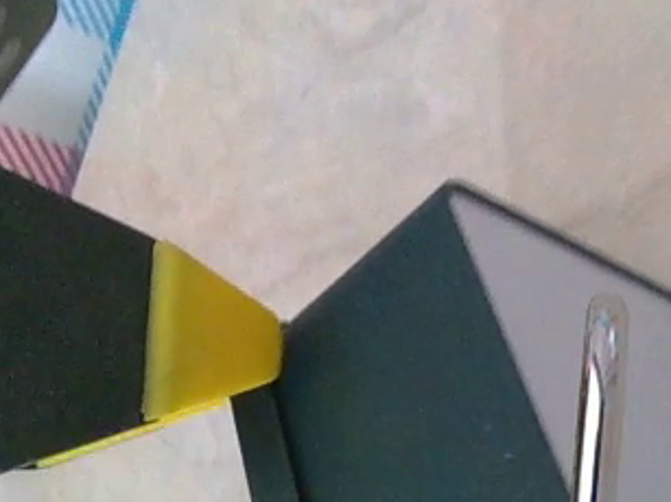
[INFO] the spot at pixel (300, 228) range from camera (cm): 43.7
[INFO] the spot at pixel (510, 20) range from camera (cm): 35.9
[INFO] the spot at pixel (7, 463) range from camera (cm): 15.8
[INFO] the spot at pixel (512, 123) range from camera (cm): 34.3
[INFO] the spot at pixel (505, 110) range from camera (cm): 34.7
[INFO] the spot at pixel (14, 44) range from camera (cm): 23.0
